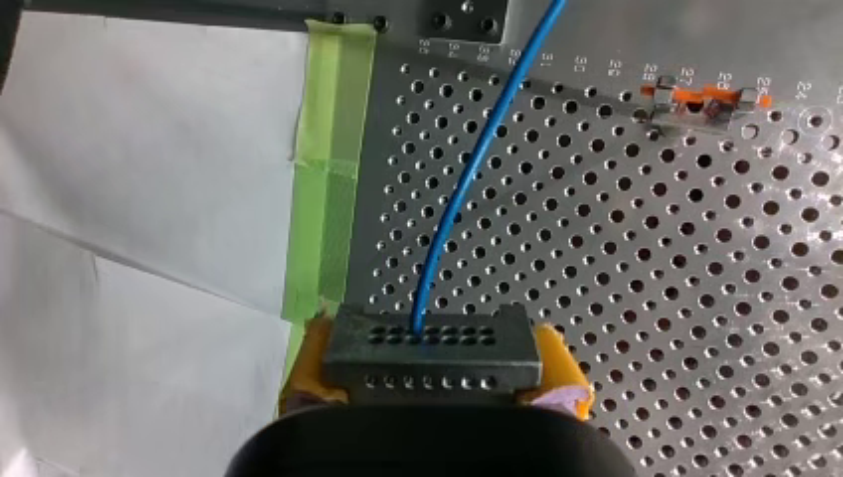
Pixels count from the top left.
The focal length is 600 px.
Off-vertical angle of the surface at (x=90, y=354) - 84°
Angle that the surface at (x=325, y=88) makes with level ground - 0°
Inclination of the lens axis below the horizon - 69°
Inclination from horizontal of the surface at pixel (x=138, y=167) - 4°
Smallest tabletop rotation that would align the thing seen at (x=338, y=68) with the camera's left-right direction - 81°
